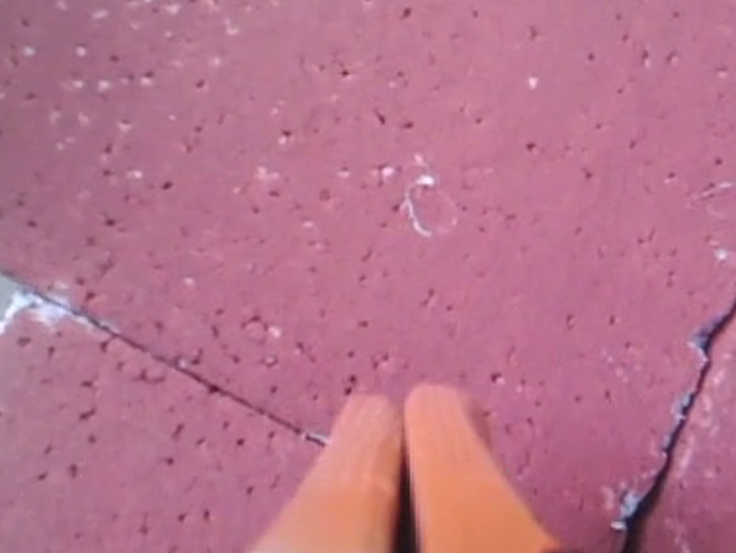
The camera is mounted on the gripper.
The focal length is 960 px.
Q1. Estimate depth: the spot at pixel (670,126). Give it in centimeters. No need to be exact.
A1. 17

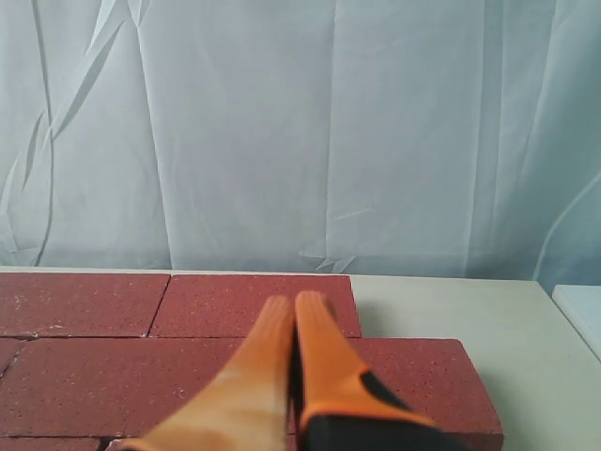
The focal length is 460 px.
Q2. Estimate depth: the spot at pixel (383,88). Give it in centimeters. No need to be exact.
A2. 62

